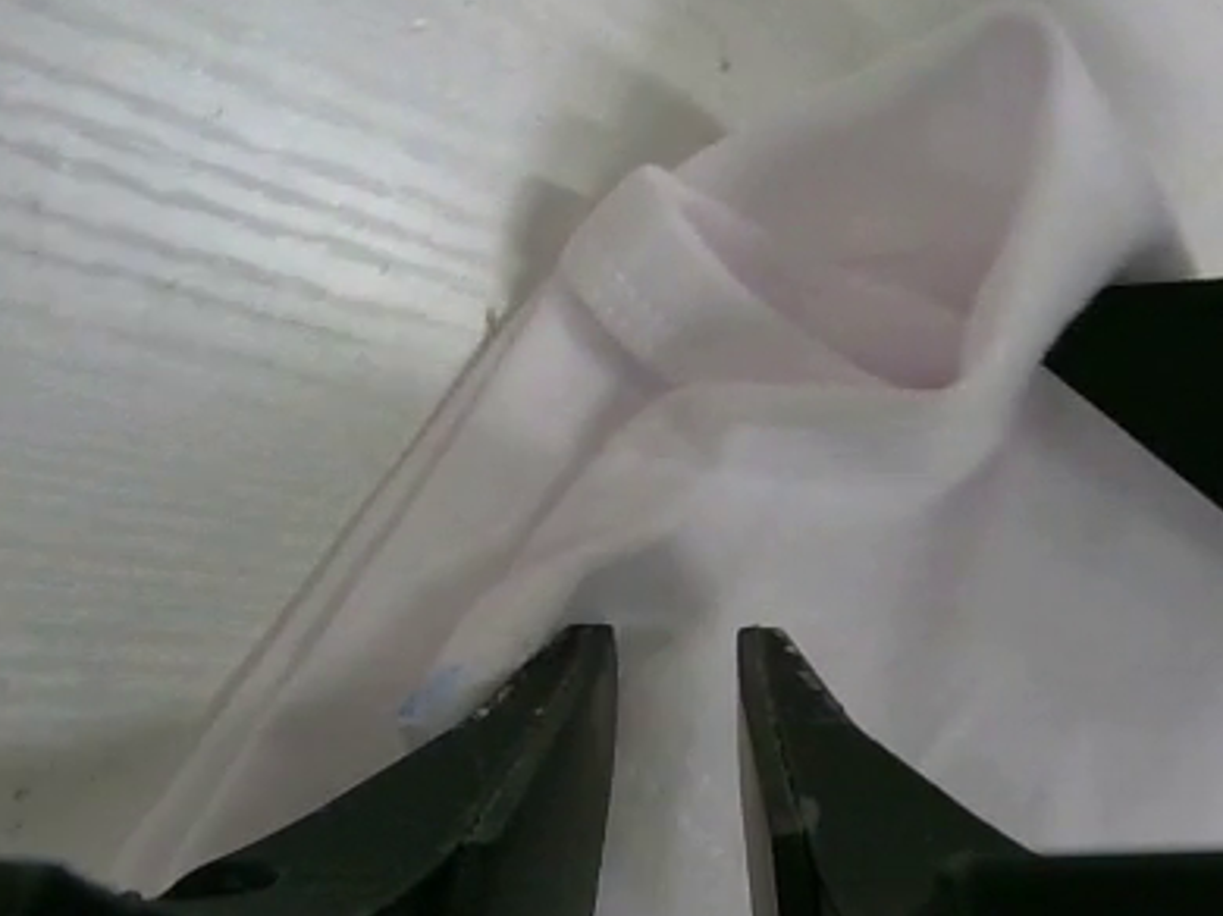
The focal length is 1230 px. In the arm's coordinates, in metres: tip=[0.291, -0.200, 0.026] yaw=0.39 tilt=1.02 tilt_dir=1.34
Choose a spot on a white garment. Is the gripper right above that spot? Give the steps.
White garment: at (772, 406)
Going straight down, the gripper lands at: (613, 643)
Error right in the picture ≈ 0.017 m
Error up in the picture ≈ 0.030 m
Picture right, in the arm's axes = (cos(yaw), sin(yaw)) = (cos(0.39), sin(0.39)) = (0.925, 0.380)
Picture up, in the arm's axes = (-sin(yaw), cos(yaw)) = (-0.380, 0.925)
Move = error right × picture right + error up × picture up = 0.017 × (0.925, 0.380) + 0.030 × (-0.380, 0.925) = (0.004, 0.034) m
Target = tip + move = (0.291, -0.200) + (0.004, 0.034) = (0.295, -0.166) m
Length of the move = √(0.004² + 0.034²) = 0.034 m
Lined up (within 0.02 m)? 0.034 ≥ 0.02, so no
